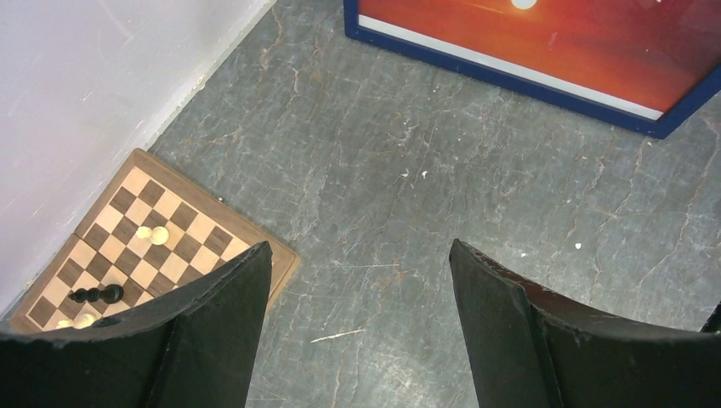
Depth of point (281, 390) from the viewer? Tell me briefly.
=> Relative to the camera, point (281, 390) sits at a depth of 17.7 inches.
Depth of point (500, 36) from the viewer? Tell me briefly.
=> Relative to the camera, point (500, 36) sits at a depth of 17.2 inches.
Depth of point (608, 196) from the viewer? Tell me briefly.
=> Relative to the camera, point (608, 196) sits at a depth of 17.5 inches.
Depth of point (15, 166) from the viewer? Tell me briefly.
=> Relative to the camera, point (15, 166) sits at a depth of 17.0 inches.
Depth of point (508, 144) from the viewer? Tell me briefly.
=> Relative to the camera, point (508, 144) sits at a depth of 18.6 inches.
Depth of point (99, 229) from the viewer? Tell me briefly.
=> Relative to the camera, point (99, 229) sits at a depth of 19.6 inches.
